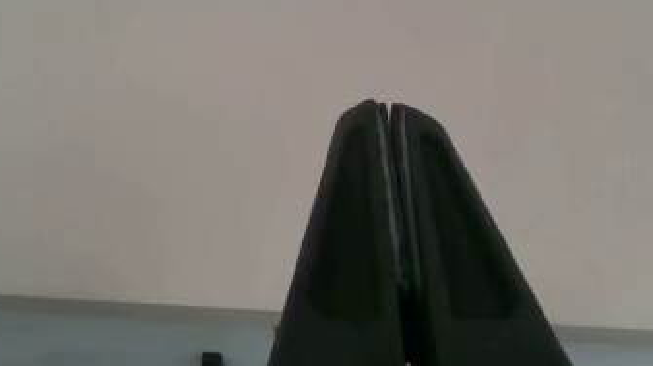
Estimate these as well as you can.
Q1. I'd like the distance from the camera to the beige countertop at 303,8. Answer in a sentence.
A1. The estimated depth of the beige countertop at 303,8 from the camera is 378 millimetres.

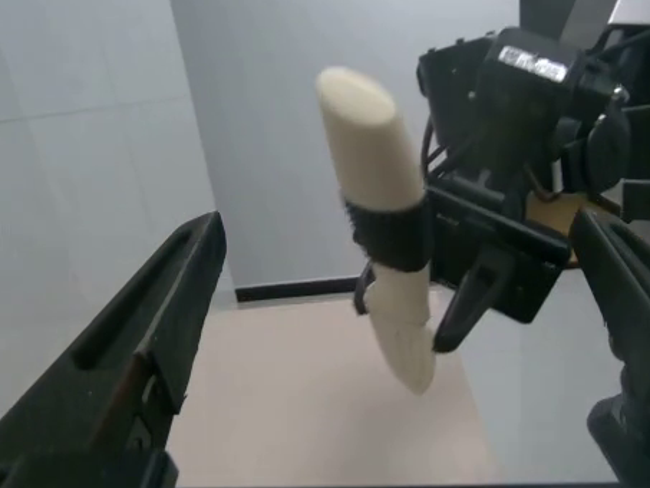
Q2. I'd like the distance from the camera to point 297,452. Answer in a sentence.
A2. The estimated depth of point 297,452 from the camera is 526 millimetres.

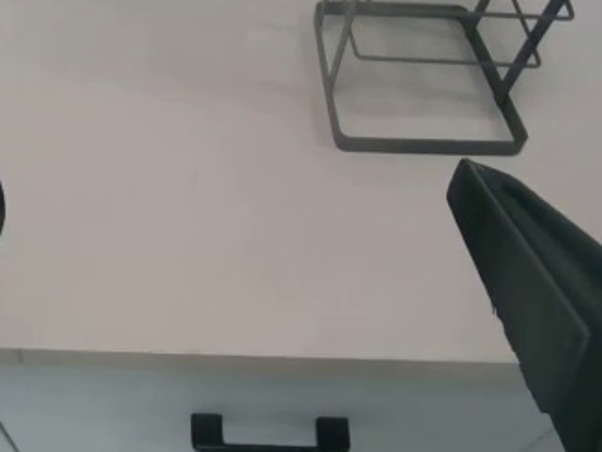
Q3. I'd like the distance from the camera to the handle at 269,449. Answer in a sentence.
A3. The estimated depth of the handle at 269,449 from the camera is 390 millimetres.

